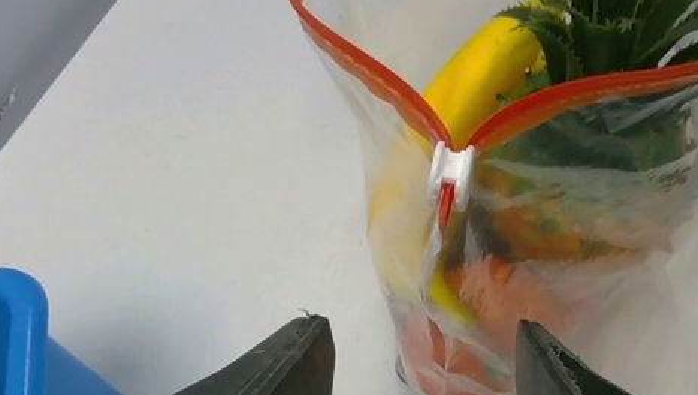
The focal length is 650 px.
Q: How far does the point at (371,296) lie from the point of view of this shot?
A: About 42.0 cm.
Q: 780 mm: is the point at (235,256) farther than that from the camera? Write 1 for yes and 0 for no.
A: 0
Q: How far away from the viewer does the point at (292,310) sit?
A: Roughly 43.8 cm from the viewpoint.
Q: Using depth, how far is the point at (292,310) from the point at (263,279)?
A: About 3.6 cm.
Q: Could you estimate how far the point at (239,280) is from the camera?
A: Approximately 46.8 cm.
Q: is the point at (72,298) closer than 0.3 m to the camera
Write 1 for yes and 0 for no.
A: 0
